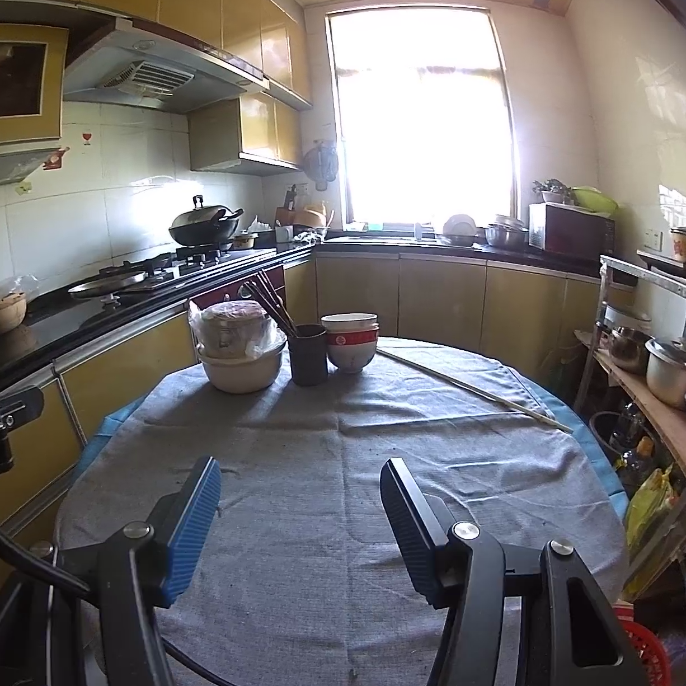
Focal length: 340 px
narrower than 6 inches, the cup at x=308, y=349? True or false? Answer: True
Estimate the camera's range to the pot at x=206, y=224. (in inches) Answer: Around 47.4 inches.
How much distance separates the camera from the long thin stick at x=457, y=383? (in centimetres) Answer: Approximately 63.5 centimetres.
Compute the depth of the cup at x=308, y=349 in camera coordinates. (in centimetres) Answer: 65.1 centimetres.
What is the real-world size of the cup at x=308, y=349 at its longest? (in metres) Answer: 0.123 metres end to end.
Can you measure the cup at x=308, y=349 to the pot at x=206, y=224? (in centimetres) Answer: Best guess: 85.0 centimetres.
